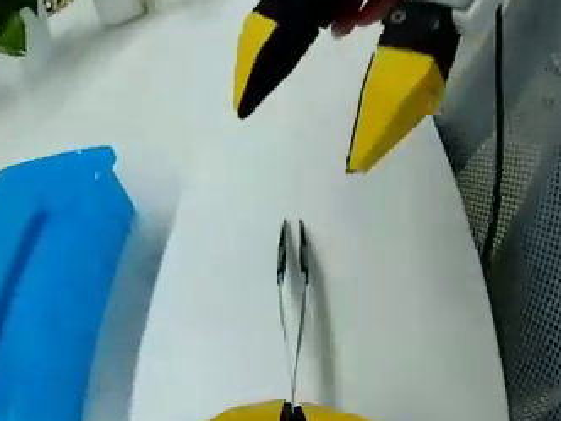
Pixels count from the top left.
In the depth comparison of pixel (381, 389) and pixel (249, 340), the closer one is pixel (381, 389).
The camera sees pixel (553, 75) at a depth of 15.8 cm.
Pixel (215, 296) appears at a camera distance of 18.5 cm.
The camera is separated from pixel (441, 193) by 20.7 cm.
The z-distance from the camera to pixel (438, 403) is 13.3 cm.
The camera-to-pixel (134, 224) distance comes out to 22.7 cm.
